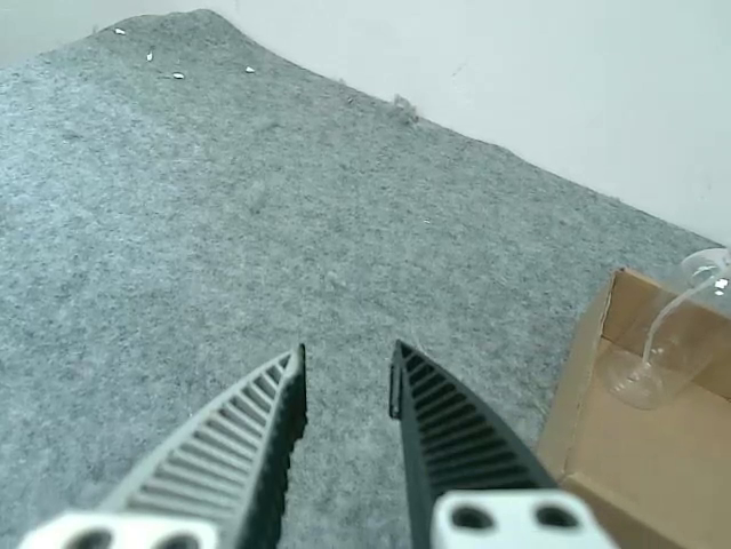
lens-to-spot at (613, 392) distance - 32.6 cm
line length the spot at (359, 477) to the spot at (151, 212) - 21.4 cm
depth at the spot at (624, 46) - 40.7 cm
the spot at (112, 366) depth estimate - 25.8 cm
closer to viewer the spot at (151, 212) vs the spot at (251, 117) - the spot at (151, 212)
